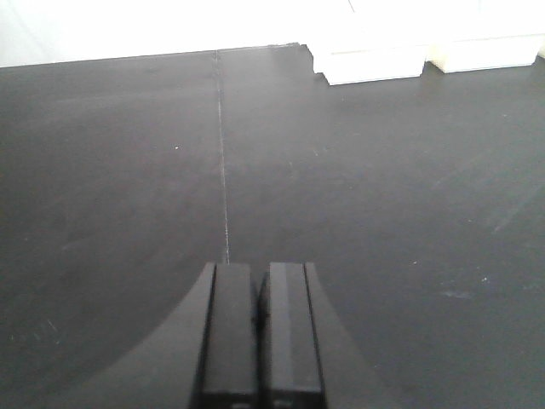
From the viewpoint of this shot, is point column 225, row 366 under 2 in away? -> no
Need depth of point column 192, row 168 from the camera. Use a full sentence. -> The camera sees point column 192, row 168 at a depth of 43.5 cm.
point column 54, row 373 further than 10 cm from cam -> yes
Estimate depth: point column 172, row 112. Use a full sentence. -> Point column 172, row 112 is at a depth of 55.3 cm.
